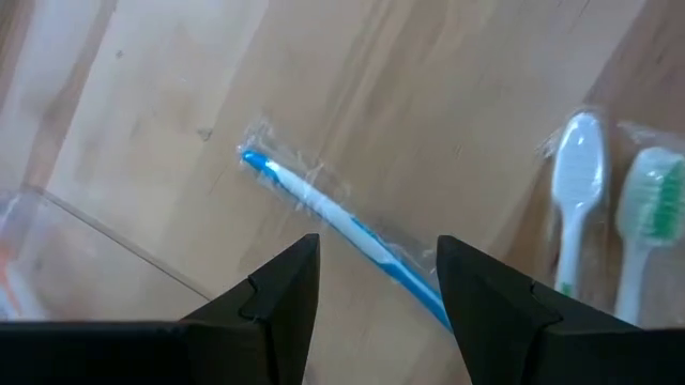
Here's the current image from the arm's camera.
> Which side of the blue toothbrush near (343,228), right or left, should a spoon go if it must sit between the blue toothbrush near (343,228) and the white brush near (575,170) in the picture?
Right.
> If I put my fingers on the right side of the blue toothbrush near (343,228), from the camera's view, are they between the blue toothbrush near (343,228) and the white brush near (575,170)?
Yes.
